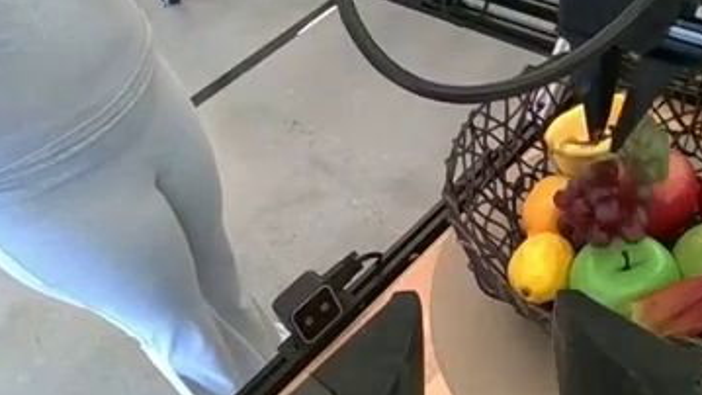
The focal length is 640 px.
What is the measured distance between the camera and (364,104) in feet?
6.944

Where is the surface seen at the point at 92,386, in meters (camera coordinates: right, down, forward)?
(-0.636, 0.472, 1.640)

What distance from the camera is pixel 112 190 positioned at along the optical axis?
2.510 feet

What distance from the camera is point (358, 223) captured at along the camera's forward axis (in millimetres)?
1767

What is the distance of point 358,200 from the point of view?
71.85 inches

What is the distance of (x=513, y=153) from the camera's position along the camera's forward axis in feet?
1.903

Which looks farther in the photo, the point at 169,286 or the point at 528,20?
the point at 169,286

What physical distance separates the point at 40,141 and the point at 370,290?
0.374m

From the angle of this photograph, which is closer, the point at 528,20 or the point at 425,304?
the point at 425,304

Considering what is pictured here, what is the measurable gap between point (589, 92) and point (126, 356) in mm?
1578

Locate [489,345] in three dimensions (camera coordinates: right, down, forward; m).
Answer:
(0.115, 0.122, 0.504)

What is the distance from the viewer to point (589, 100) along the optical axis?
0.346m

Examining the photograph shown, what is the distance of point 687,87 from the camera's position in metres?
0.592

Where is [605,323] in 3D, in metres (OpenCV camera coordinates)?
(0.036, 0.018, 0.085)

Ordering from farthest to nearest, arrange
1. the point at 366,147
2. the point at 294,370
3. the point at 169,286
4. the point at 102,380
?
the point at 366,147, the point at 102,380, the point at 169,286, the point at 294,370

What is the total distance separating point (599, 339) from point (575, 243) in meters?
0.416

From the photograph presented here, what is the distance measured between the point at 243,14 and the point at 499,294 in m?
2.496

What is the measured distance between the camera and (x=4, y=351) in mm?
1808

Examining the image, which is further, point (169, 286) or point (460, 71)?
point (460, 71)

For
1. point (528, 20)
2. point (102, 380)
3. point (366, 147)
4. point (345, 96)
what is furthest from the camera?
point (345, 96)

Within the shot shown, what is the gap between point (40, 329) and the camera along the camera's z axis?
1826 millimetres

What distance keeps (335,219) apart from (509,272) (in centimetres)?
131.8

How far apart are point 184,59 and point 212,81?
24.1cm
